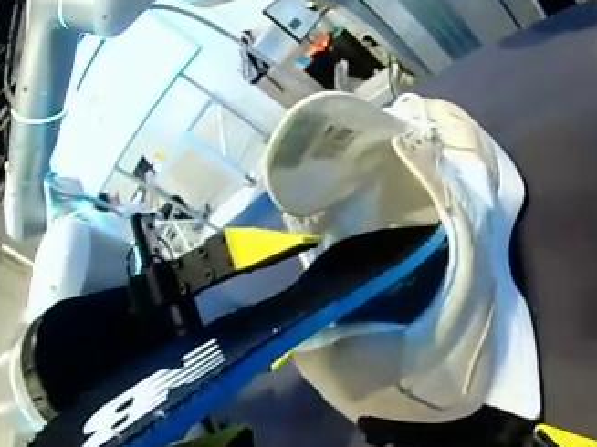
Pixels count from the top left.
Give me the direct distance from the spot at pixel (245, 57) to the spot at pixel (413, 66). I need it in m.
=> Close to 2.443 m.
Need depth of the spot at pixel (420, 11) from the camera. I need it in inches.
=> 25.2 in, roughly.
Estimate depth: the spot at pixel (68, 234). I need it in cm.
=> Estimated at 29.5 cm.
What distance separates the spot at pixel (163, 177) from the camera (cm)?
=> Close to 379.4 cm.
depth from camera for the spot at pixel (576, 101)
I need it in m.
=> 0.242 m or so.
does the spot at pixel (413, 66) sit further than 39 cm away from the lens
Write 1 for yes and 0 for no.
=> 1
